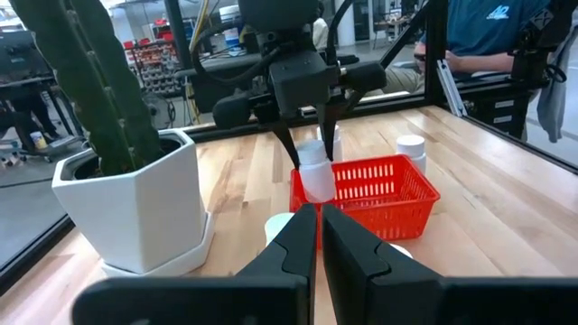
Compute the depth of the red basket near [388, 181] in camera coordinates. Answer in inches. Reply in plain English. About 16.0 inches.
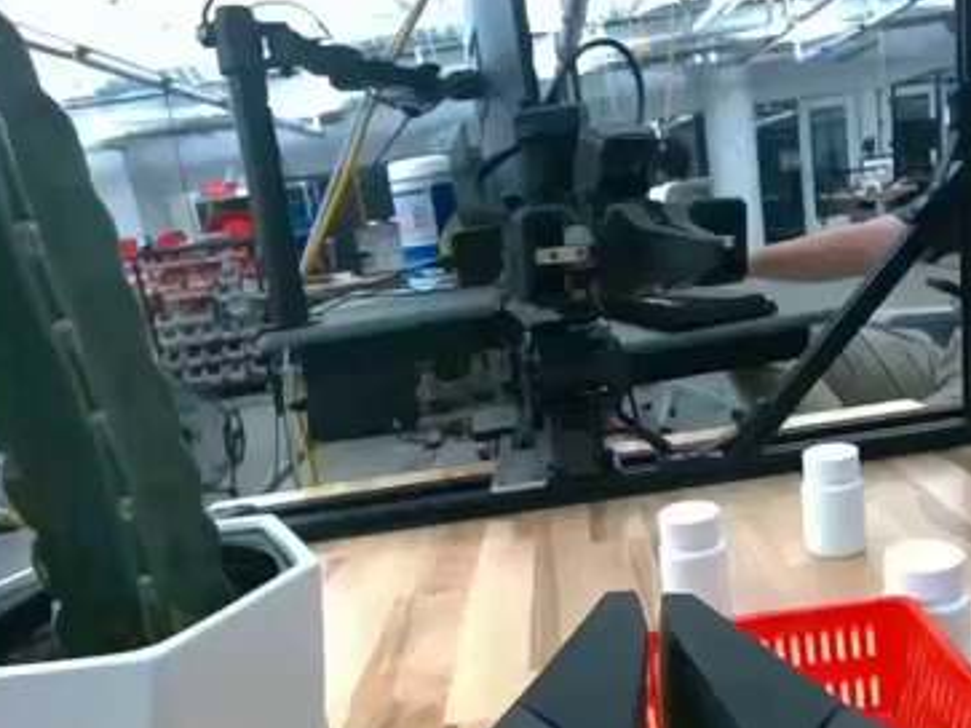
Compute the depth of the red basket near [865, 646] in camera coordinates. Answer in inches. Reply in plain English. About 16.4 inches.
